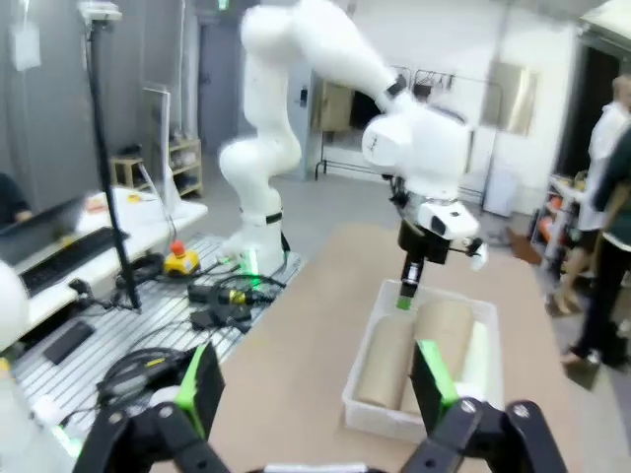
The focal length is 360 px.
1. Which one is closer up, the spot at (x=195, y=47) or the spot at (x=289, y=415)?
Of the spot at (x=289, y=415) and the spot at (x=195, y=47), the one nearer the lens is the spot at (x=289, y=415).
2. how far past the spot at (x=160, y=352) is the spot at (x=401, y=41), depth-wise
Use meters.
Relative to the spot at (x=160, y=352), the spot at (x=401, y=41) is further back by 2.513 metres.
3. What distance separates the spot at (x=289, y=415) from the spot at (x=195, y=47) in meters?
The actual distance between the spot at (x=289, y=415) and the spot at (x=195, y=47) is close to 4.544 metres.
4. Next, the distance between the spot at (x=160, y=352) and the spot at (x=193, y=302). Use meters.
The Euclidean distance from the spot at (x=160, y=352) to the spot at (x=193, y=302) measures 0.211 metres.
